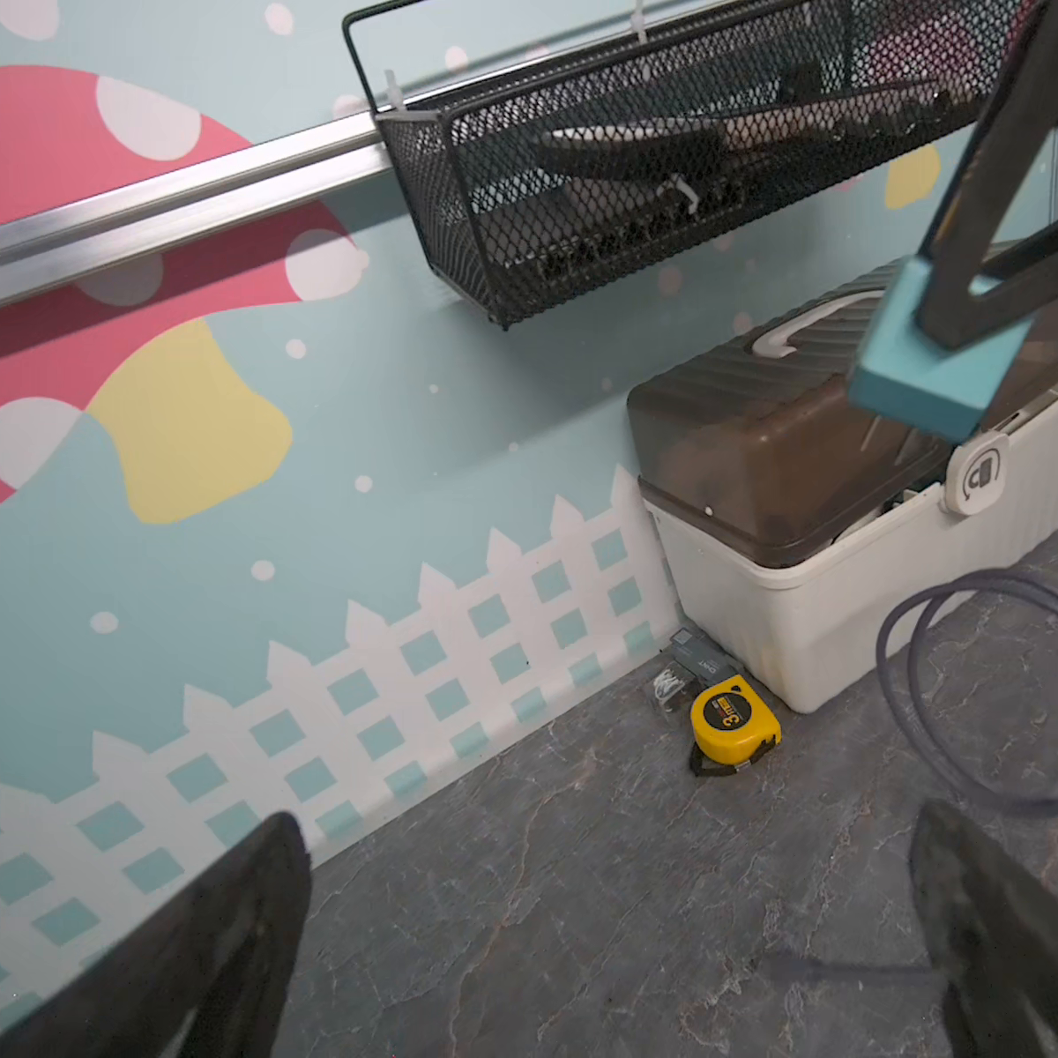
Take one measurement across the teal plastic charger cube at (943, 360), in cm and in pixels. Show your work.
Physical span: about 4.2 cm
Edges: (871, 322), (997, 389)
Span in pixels = sqrt((997 - 871)^2 + (389 - 322)^2) = 143 px
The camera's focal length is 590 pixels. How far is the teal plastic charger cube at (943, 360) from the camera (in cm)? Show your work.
Distance from the camera = focal length * physical span / span in pixels = 590 * 4.2 / 143 = 17.3 cm
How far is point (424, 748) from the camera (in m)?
0.52
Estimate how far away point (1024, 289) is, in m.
0.17
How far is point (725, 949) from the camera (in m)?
0.33
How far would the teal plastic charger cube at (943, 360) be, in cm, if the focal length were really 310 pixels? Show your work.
Distance from the camera = focal length * physical span / span in pixels = 310 * 4.2 / 143 = 9.1 cm
